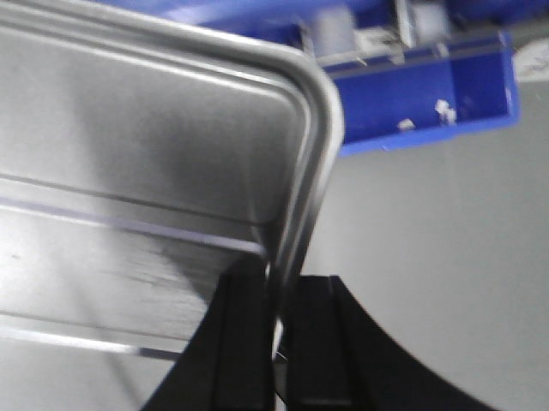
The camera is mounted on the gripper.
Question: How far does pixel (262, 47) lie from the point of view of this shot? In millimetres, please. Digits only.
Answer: 101

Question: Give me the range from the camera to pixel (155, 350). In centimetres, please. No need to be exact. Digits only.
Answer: 14

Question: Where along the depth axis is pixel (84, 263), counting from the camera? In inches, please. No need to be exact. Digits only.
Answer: 5

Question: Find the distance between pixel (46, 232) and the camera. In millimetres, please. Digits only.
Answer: 128

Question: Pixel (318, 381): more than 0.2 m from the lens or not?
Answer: no

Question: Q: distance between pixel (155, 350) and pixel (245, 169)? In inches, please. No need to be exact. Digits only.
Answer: 3

